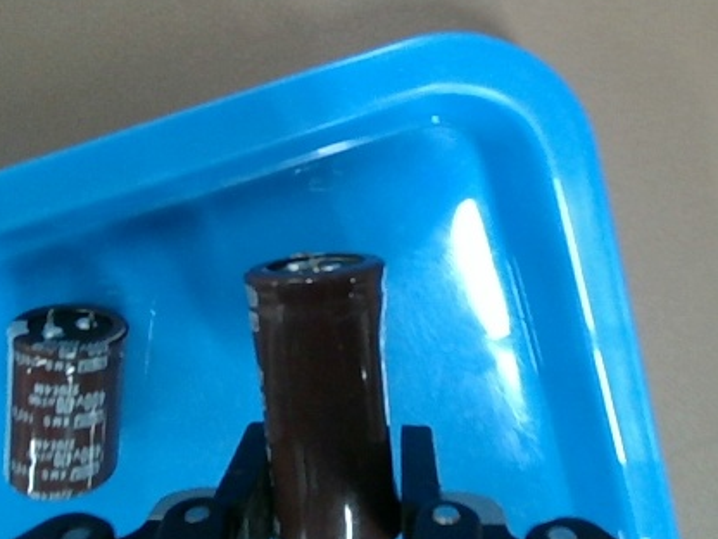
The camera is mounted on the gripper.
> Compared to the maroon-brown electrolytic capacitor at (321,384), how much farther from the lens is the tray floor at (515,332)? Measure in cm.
7.2 centimeters, approximately.
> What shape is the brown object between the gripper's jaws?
It is a cylinder.
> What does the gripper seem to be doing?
It seems to be picking up or putting down a brown cylindrical part in a blue tray.
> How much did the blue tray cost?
Can't tell from the photo.
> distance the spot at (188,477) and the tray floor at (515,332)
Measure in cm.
It comes to 11.2 centimeters.
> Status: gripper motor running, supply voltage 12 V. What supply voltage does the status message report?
The status message reports a supply voltage of 12 V.
